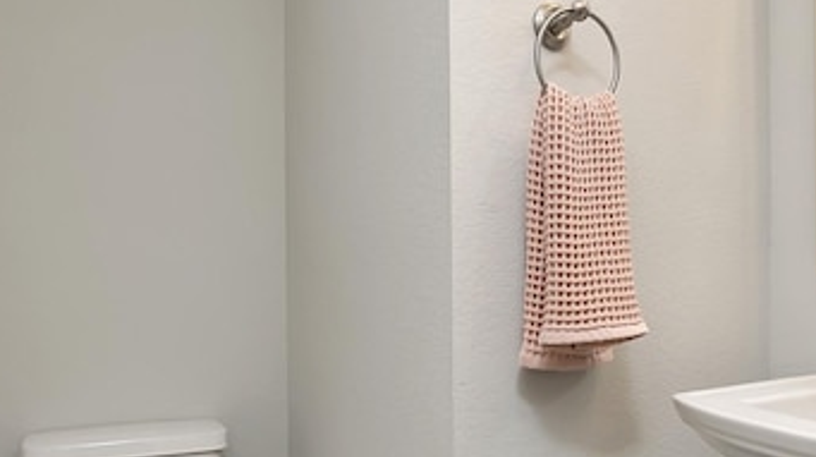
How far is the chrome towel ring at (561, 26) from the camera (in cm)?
102.9
